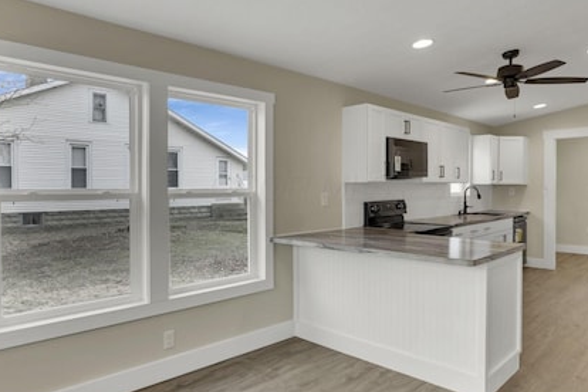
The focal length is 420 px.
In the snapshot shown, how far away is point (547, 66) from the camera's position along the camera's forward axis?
3.09m

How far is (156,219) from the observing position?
2.81m

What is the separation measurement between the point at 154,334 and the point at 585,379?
290cm

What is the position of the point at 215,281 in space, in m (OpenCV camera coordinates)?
(-0.61, 0.66, 3.27)

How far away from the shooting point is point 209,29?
2770mm

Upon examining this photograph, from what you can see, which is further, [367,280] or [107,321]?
[367,280]

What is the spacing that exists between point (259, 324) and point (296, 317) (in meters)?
0.41

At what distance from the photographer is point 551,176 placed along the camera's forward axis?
6.58 metres

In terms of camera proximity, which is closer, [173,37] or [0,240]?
[0,240]

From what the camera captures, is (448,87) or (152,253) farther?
(448,87)

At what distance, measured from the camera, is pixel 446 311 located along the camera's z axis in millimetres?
2725

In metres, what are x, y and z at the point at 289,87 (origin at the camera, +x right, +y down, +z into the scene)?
(-0.04, -0.95, 3.64)

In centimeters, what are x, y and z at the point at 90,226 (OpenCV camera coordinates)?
(-128, 19, 266)

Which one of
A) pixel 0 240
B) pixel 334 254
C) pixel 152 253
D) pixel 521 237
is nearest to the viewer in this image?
pixel 0 240

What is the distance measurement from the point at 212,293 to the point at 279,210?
2.88 ft

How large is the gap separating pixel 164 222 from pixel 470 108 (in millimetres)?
4558

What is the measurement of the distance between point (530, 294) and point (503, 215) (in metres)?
1.39

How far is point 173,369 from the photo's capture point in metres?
2.91

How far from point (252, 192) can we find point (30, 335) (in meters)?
1.77

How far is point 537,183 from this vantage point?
672cm

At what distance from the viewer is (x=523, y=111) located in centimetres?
614

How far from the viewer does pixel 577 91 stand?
17.5ft

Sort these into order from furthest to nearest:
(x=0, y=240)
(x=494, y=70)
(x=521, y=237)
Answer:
(x=521, y=237), (x=494, y=70), (x=0, y=240)
